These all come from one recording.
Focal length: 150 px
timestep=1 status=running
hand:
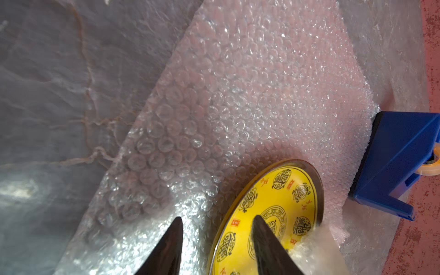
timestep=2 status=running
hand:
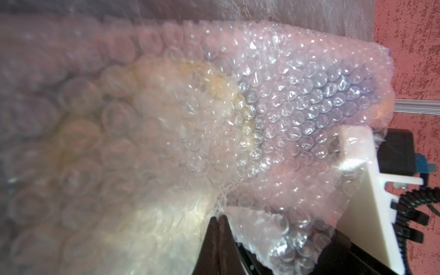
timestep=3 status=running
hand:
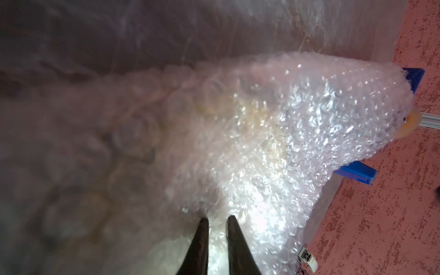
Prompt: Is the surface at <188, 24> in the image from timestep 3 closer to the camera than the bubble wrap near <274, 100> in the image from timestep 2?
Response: yes

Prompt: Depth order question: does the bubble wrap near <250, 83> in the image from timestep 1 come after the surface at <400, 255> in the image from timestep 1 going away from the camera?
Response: no

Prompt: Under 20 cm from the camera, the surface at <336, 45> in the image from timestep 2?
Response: yes

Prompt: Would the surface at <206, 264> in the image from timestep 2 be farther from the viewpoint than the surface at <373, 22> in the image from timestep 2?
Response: no

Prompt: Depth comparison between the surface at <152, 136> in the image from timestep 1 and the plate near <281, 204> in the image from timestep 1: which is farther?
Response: plate near <281, 204> in the image from timestep 1

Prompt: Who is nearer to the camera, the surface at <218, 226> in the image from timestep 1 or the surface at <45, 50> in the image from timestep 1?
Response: surface at <45, 50> in the image from timestep 1

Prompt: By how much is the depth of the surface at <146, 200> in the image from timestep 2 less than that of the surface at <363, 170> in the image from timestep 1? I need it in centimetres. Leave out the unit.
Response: 16.0

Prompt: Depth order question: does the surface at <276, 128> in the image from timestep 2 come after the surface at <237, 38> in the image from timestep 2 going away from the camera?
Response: yes

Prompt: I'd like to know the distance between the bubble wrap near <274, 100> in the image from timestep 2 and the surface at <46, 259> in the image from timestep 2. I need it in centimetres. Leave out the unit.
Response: 15.6

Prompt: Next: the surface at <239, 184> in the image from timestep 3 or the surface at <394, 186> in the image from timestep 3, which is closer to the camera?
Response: surface at <239, 184> in the image from timestep 3

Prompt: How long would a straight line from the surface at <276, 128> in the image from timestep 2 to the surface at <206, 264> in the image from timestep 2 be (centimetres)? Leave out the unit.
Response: 10.1

